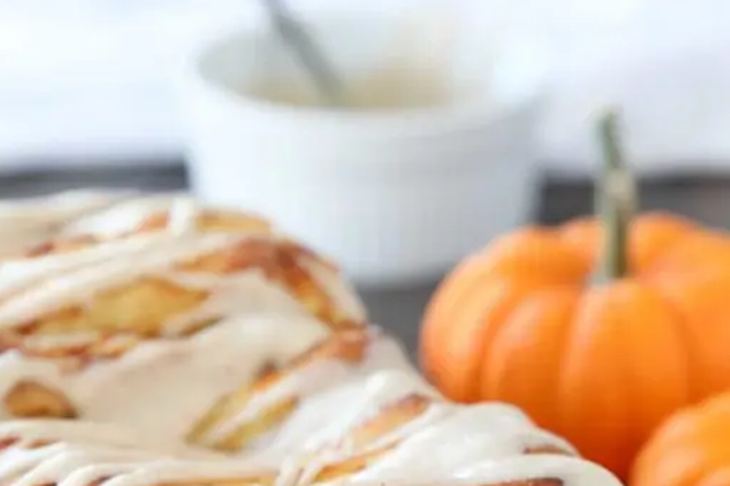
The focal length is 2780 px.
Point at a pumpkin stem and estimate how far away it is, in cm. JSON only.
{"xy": [612, 198], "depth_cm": 61.3}
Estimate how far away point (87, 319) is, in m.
0.545
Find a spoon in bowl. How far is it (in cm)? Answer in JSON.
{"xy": [288, 26], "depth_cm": 71.6}
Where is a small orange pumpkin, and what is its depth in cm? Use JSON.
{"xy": [612, 319], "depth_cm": 61.2}
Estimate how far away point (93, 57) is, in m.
0.781
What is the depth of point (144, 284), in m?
0.550
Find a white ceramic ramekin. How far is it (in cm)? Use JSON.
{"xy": [372, 154], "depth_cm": 67.7}
